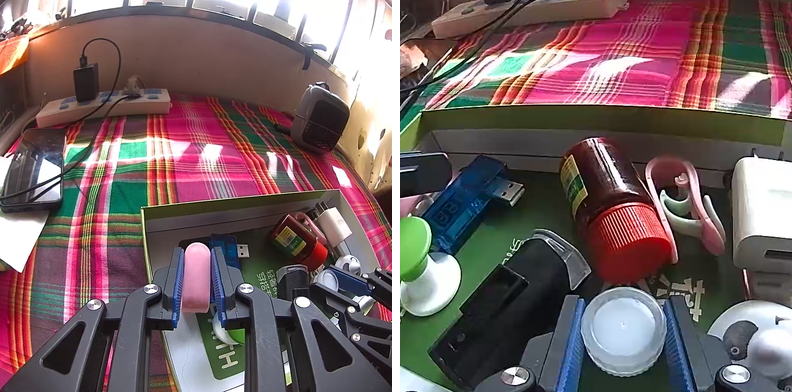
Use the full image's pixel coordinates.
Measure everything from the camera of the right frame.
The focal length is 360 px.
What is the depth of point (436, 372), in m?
0.122
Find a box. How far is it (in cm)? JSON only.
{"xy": [600, 117], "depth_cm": 16.8}
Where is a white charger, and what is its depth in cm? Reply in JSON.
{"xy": [775, 211], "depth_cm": 11.6}
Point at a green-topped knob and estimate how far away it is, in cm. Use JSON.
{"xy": [401, 249], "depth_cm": 12.6}
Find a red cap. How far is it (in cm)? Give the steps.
Pixel: (629, 244)
Edge pixels: (591, 256), (664, 229)
Size in the image = √((664 − 591)² + (256 − 229)²) = 78 px
Real size ≈ 2.7 cm
Distance = focal length × real size / size in the image = 360 × 2.7 / 78 = 12.5 cm
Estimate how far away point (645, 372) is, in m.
0.118
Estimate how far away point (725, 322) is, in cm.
10.8
